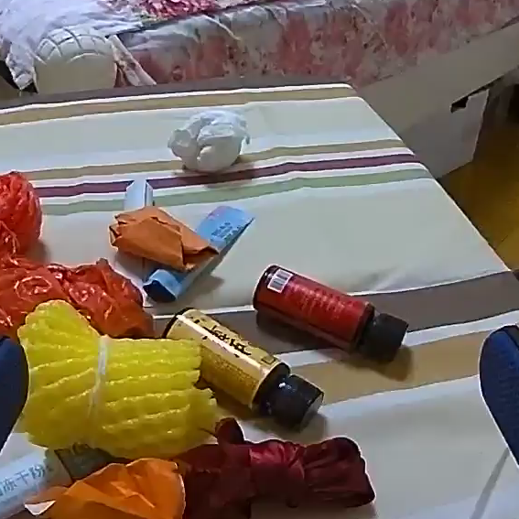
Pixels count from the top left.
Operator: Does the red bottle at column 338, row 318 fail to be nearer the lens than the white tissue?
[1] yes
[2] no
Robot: 2
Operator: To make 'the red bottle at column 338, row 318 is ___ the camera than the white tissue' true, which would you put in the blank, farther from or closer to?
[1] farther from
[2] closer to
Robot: 2
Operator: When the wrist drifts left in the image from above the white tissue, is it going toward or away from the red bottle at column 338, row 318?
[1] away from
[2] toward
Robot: 1
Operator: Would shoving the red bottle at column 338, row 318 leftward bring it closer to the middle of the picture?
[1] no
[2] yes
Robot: 2
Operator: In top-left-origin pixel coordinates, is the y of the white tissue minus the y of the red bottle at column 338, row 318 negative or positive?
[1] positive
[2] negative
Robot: 2
